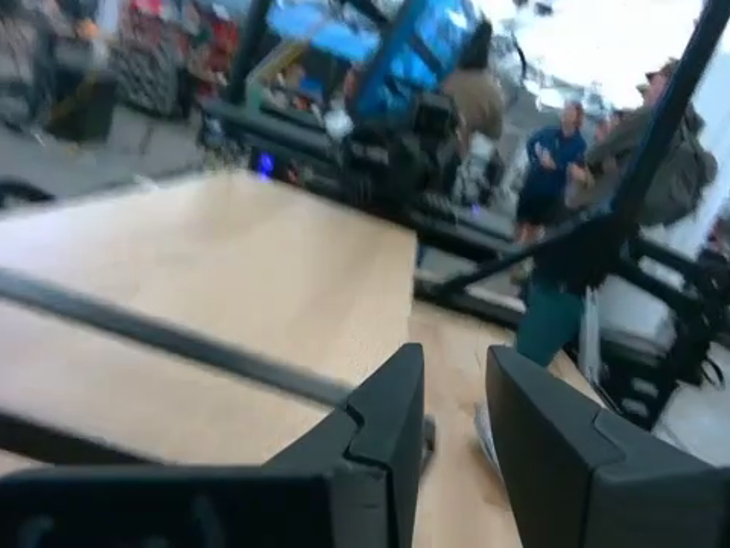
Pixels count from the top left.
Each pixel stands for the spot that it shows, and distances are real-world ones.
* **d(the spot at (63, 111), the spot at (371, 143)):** 379.6 centimetres
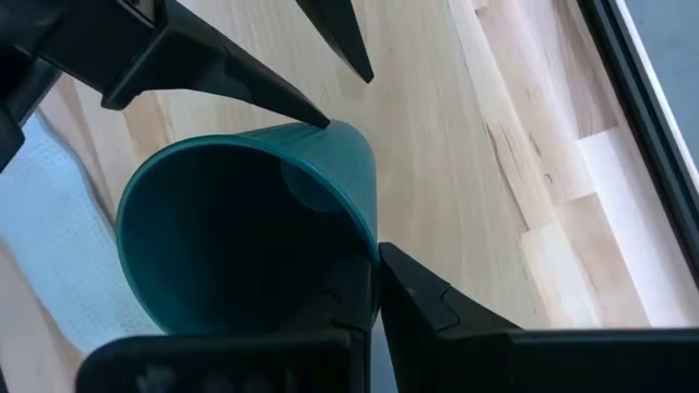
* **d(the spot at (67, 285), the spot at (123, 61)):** 39.9 centimetres
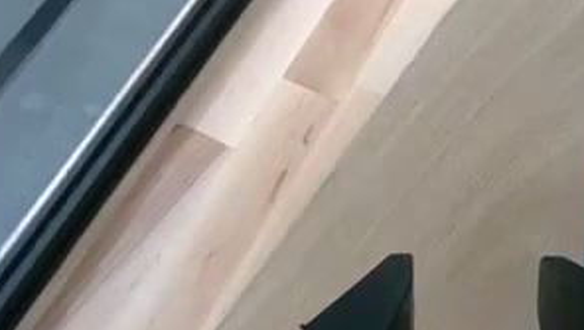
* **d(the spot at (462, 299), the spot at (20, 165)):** 154.0 centimetres
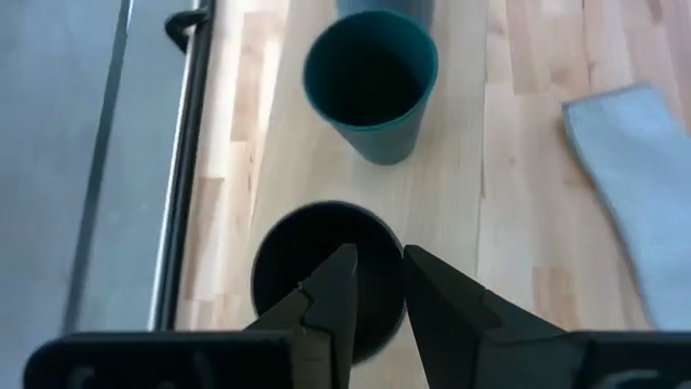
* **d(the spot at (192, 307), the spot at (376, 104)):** 36.9 centimetres
